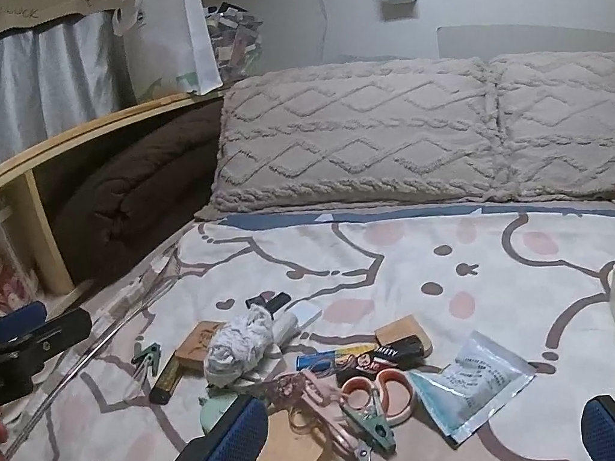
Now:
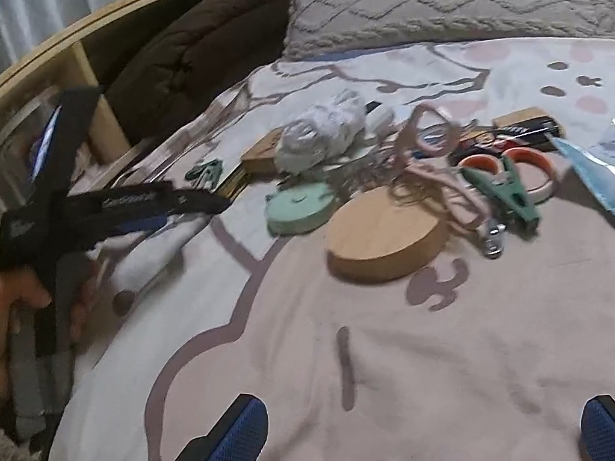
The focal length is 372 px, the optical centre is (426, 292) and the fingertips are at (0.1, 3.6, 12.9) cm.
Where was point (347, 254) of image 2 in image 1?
out of view
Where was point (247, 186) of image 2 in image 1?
[181, 377]
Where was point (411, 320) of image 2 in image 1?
out of view
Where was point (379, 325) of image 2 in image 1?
out of view
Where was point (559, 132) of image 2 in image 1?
[423, 351]
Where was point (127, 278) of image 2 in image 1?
[95, 450]
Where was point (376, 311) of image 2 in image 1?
out of view
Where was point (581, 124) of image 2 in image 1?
[447, 332]
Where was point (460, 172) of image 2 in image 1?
[341, 401]
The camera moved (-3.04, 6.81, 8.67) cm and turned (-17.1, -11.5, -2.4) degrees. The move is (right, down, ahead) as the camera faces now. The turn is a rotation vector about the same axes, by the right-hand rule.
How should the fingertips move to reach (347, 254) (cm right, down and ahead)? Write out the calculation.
Match in image 1: out of view, so can't triangulate
Estimated depth ≈ 18.1 cm
Right of the camera = (x - centre x) × depth / focal length = (347 - 426) × 18.1 / 372 = -3.8 cm
Down from the camera = (y - centre y) × depth / focal length = (254 - 292) × 18.1 / 372 = -1.8 cm
From the fingertips = (right, down, depth) - fingertips = (-3.8, -1.8, 18.1) - (0.1, 3.6, 12.9) = (-3.9, -5.4, 5.2) cm
Would the fingertips close on that exact spot? no
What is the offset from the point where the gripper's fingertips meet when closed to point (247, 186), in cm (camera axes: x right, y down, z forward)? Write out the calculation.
Match in image 1: (181, 377)
Lens distortion: too large to triangulate
Estimated depth ≈ 28.3 cm
Right of the camera ≈ -15.4 cm
Down from the camera ≈ -9.1 cm
From the fingertips = (right, down, depth) - fingertips = (-15.4, -9.1, 28.3) - (0.1, 3.6, 12.9) = (-15.5, -12.7, 15.4) cm
Would the fingertips close on that exact spot? no
